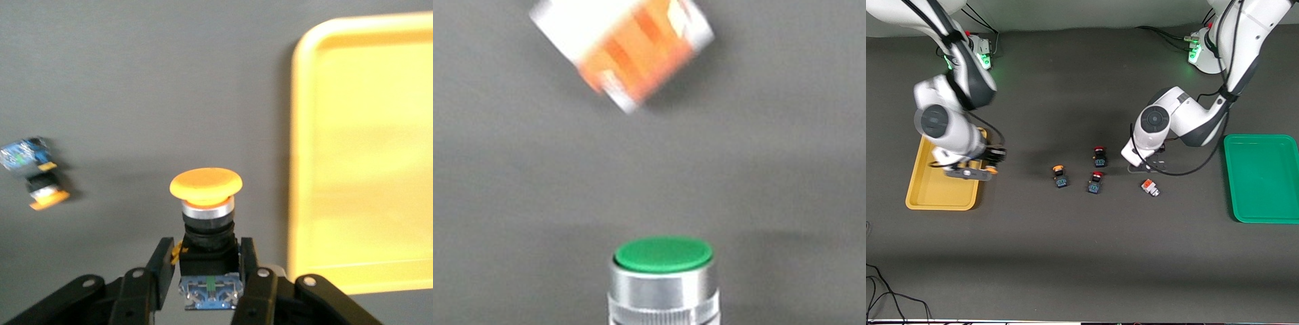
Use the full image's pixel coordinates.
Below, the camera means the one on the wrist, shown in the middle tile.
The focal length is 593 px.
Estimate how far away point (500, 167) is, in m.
0.208
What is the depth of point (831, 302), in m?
0.214
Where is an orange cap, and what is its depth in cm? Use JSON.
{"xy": [641, 45], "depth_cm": 16.8}
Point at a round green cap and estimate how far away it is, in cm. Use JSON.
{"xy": [664, 255], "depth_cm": 14.6}
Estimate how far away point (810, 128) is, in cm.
19.7
